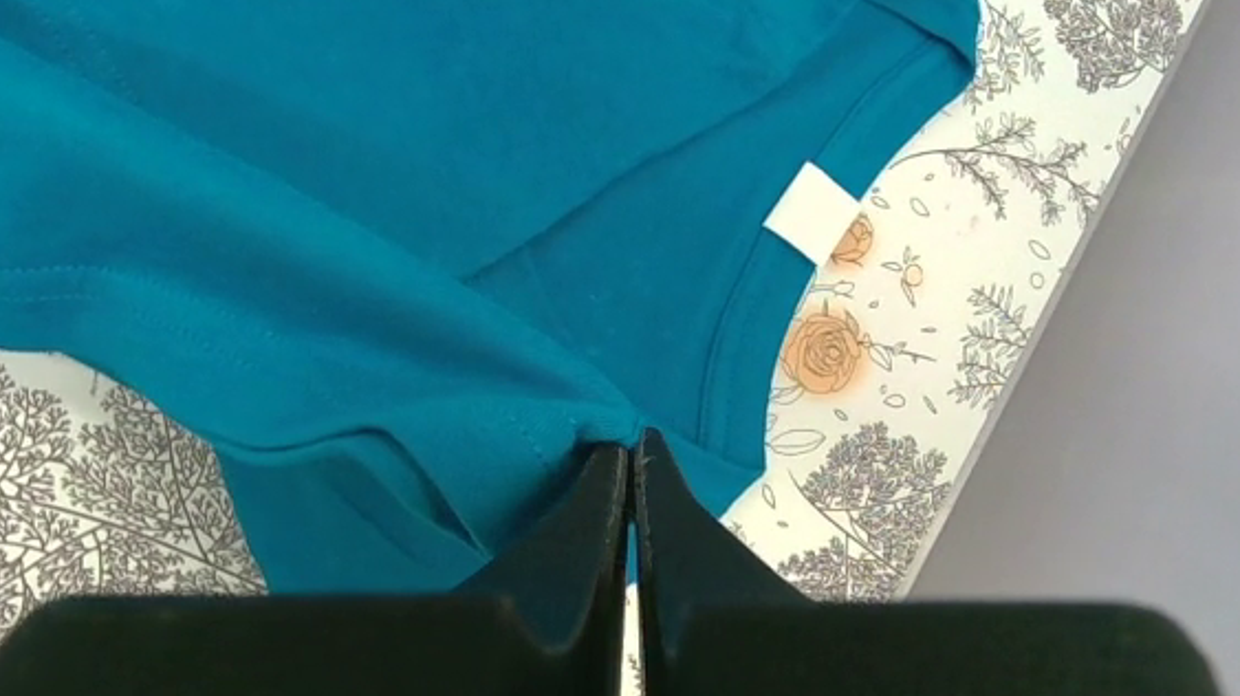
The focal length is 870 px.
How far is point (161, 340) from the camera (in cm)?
20.6
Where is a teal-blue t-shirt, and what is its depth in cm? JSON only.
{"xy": [377, 128], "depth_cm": 23.3}
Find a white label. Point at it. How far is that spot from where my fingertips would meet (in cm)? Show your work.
Where the fingertips would meet: at (631, 449), depth ≈ 14.9 cm
White label: at (811, 216), depth ≈ 27.6 cm
Ahead = object depth - fingertip depth = 27.6 - 14.9 = 12.7 cm
Right of the fingertips ≈ 5.6 cm
Down from the fingertips ≈ -5.8 cm
Total distance = √(ahead² + right² + down²) = √(12.7² + 5.6² + (-5.8)²) = 15.0 cm
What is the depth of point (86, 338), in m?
0.206
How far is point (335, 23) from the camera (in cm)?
23.0
